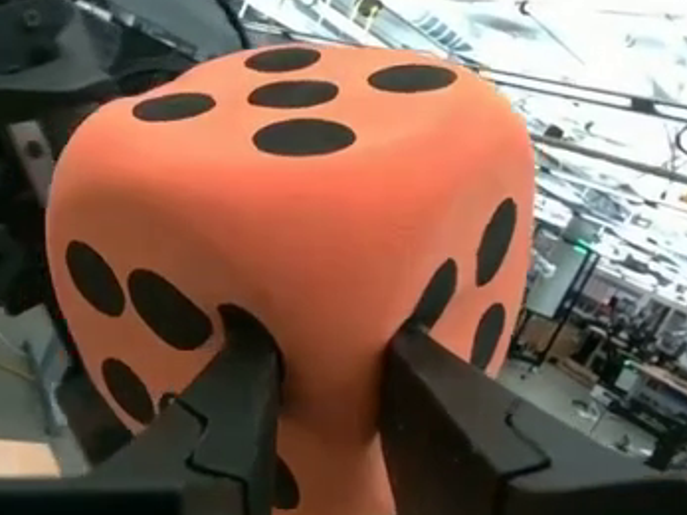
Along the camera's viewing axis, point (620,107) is 5069 millimeters out.
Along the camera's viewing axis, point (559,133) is 5380 millimeters out.
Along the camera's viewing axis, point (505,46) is 5262 millimeters out.
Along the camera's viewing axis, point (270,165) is 94 millimeters out.
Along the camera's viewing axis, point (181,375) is 113 millimeters out.
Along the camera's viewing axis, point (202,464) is 59 millimeters out.
